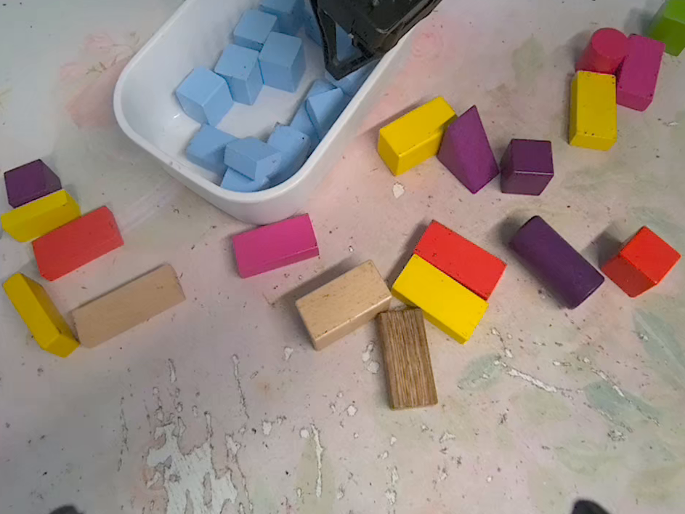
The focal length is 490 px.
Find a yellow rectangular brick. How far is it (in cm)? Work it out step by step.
Pixel: (409, 139)
Edge pixels: (380, 155), (455, 115)
Size in the image = √((455 − 380)² + (155 − 115)²) = 85 px
True size ≈ 6.4 cm
Distance from the camera = focal length × true size / size in the image = 490 × 6.4 / 85 = 36.9 cm
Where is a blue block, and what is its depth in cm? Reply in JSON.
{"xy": [205, 99], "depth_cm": 38.7}
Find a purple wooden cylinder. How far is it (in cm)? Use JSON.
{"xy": [569, 275], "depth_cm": 32.2}
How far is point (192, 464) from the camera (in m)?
0.316
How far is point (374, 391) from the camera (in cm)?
32.7
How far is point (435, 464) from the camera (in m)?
0.309
